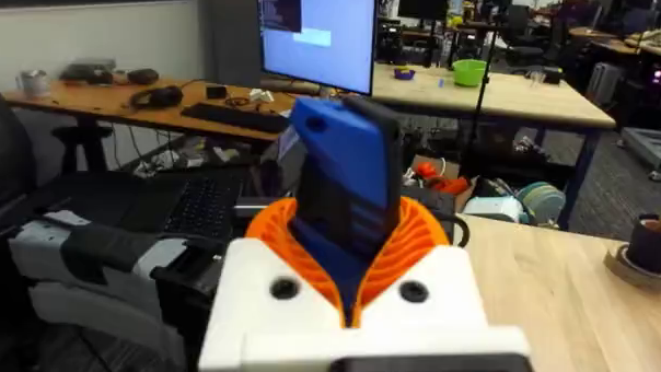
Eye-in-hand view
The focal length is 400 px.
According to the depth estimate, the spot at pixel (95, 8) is 2.2 metres from the camera.
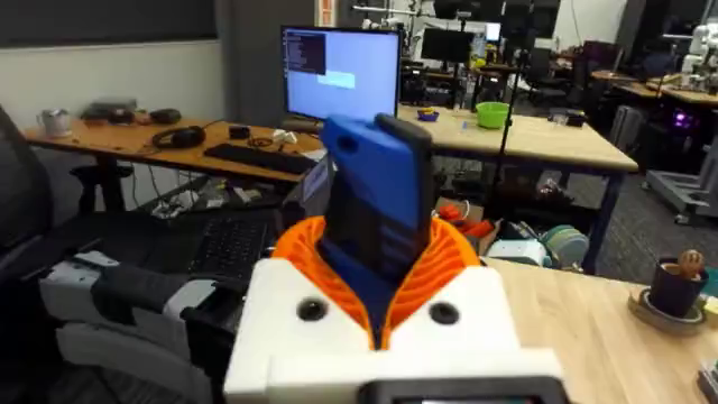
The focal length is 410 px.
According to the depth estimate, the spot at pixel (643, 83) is 5.1 metres from the camera.
